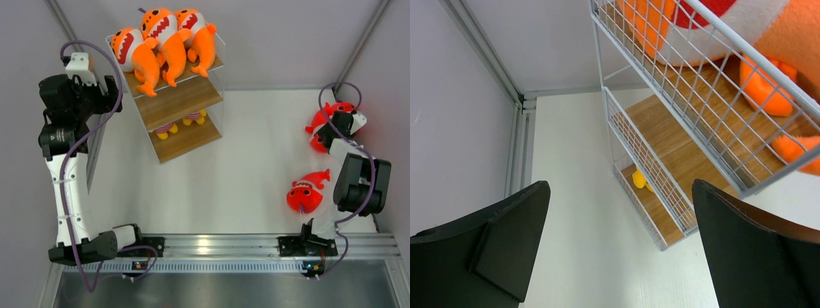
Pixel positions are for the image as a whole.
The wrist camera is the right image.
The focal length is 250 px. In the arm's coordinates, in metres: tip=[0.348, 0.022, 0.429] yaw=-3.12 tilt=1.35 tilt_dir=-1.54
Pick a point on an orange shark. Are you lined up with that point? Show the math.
Orange shark: pixel (769, 39)
Where the gripper would land, going straight down: (627, 255)
Gap right in the image ≈ 0.078 m
Gap up in the image ≈ 0.060 m
Image right, in the arm's axes = (cos(yaw), sin(yaw)) = (cos(-3.12), sin(-3.12)) = (-1.000, -0.022)
Image up, in the arm's axes = (-sin(yaw), cos(yaw)) = (0.022, -1.000)
Move = gap right × image right + gap up × image up = 0.078 × (-1.000, -0.022) + 0.060 × (0.022, -1.000) = (-0.077, -0.062) m
New position = tip + move = (0.348, 0.022) + (-0.077, -0.062) = (0.271, -0.040) m
Distance to move = √((-0.077)² + (-0.062)²) = 0.099 m
Lined up (within 0.02 m)? 0.099 ≥ 0.02, so no
